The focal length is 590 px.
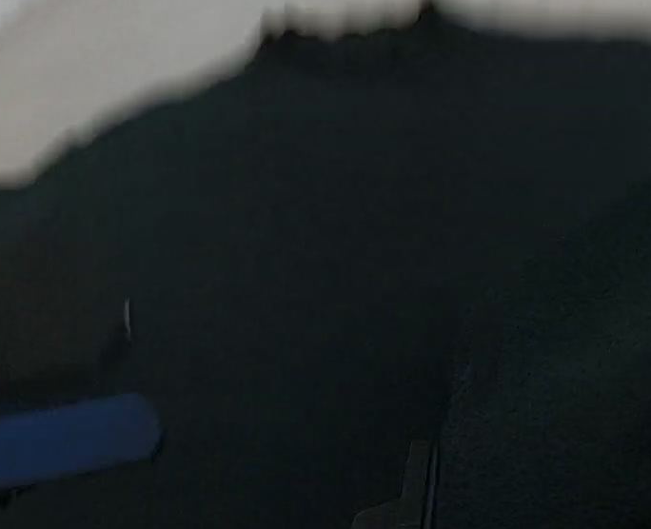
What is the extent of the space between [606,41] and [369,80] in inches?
6.22

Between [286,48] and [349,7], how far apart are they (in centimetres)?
7.3

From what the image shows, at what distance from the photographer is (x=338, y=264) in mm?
262

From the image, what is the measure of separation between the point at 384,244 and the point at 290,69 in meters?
0.208

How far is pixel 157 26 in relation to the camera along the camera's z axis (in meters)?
0.626

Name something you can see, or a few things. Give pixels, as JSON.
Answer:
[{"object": "sleeve", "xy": [626, 380]}]

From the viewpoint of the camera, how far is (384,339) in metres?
0.230

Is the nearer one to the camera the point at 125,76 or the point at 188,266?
the point at 188,266

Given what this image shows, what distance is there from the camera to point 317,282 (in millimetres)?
257

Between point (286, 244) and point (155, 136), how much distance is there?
194 millimetres

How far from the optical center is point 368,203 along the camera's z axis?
28.6 cm

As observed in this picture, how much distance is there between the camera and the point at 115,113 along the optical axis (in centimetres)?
50.0

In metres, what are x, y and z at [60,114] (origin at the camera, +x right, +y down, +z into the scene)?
(-0.292, -0.162, 0.568)

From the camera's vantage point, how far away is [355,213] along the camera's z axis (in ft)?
0.930

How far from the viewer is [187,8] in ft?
2.056

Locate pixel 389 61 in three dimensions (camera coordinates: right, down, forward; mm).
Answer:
(38, -138, 377)

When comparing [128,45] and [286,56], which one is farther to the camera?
[128,45]

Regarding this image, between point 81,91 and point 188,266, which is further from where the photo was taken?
point 81,91
